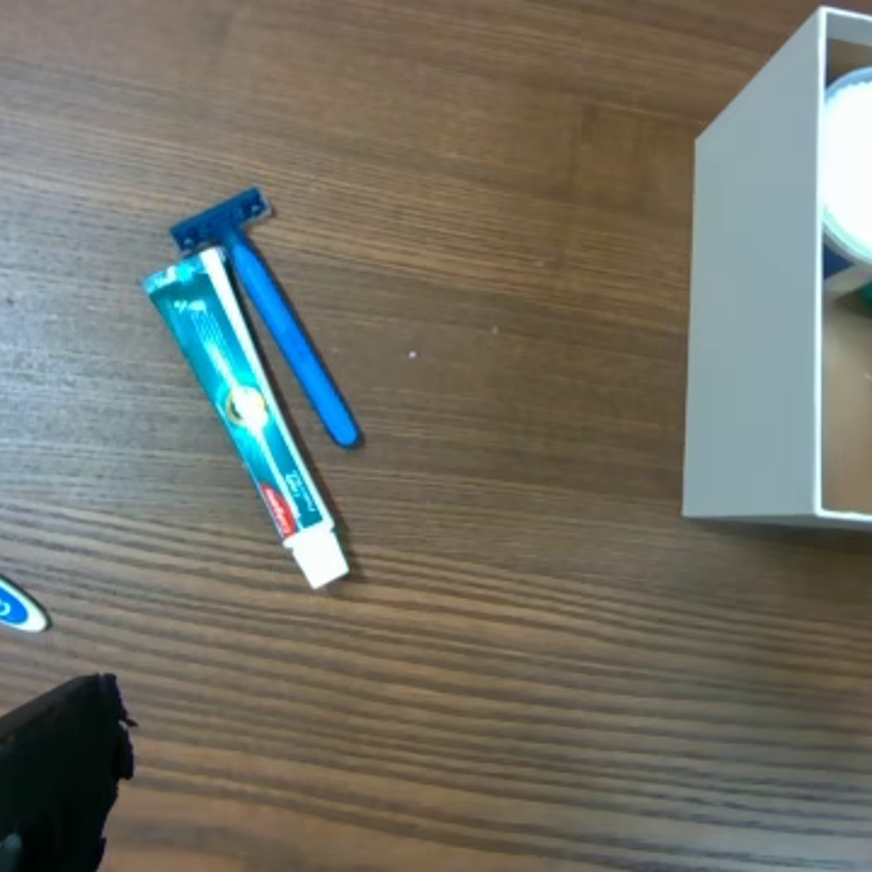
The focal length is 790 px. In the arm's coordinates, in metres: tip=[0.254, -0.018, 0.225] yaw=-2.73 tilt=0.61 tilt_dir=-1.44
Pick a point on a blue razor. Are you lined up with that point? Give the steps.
Blue razor: pixel (216, 228)
Going straight down, the gripper lands at: (389, 589)
Error right in the image: about -0.075 m
Error up in the image: about 0.147 m
Image right, in the arm's axes = (cos(yaw), sin(yaw)) = (cos(-2.73), sin(-2.73)) = (-0.916, -0.400)
Image up, in the arm's axes = (-sin(yaw), cos(yaw)) = (0.400, -0.916)
Move = error right * image right + error up * image up = -0.075 * (-0.916, -0.400) + 0.147 * (0.400, -0.916) = (0.128, -0.105) m
New position = tip + move = (0.254, -0.018) + (0.128, -0.105) = (0.382, -0.123) m
Distance to move = sqrt(0.128^2 + (-0.105)^2) = 0.166 m
Lined up (within 0.02 m)? 0.166 >= 0.02, so no
